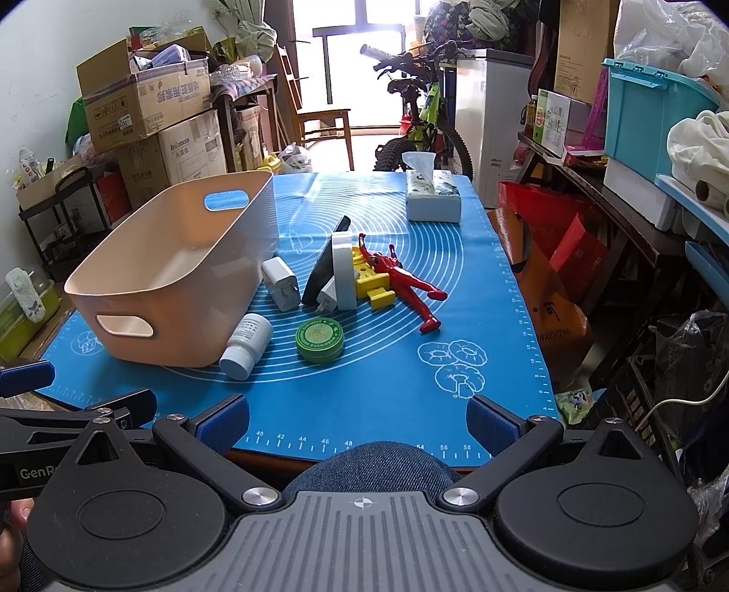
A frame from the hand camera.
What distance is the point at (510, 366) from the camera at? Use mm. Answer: About 316 mm from the camera.
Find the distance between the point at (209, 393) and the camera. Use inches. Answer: Around 12.0 in.
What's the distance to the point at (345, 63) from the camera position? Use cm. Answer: It's 251.3 cm away.
